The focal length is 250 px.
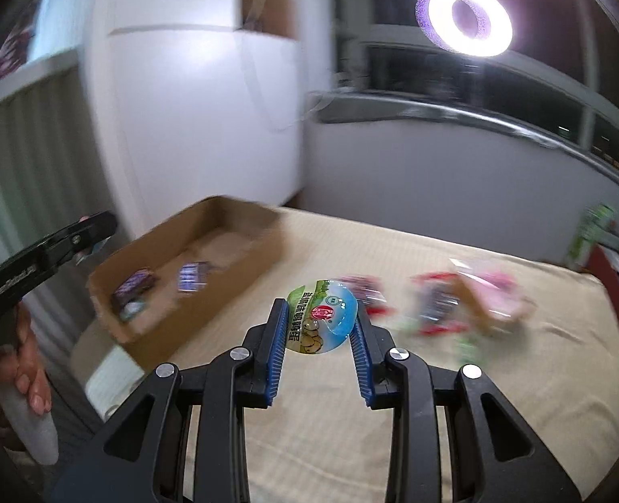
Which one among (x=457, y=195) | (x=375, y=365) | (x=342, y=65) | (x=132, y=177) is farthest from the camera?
(x=342, y=65)

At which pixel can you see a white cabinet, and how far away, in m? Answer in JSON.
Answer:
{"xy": [203, 120], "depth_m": 0.397}

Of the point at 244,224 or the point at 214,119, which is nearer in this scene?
the point at 244,224

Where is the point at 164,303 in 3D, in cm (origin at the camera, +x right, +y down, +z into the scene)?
(-18.8, 6.8, 27.8)

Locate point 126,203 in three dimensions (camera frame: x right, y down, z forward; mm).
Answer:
(-276, -69, 294)

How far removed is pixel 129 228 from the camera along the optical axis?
307mm

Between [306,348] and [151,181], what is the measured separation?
1.241ft

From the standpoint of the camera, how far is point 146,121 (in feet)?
0.931

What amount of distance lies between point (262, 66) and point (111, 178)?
45.5 cm

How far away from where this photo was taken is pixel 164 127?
1.057 ft

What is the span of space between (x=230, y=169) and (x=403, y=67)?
4.039 ft

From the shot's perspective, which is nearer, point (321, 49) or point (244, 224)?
point (244, 224)

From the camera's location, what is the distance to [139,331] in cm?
23.9

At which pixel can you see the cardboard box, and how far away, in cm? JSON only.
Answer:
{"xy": [184, 267], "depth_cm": 30.7}

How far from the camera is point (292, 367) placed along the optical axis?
0.219m

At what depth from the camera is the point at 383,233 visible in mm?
384

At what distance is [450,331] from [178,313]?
0.893ft

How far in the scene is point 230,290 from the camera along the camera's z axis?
0.878 feet

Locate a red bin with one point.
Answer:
[605, 278]

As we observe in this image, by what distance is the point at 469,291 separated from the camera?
0.806 ft

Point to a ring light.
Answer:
[464,21]
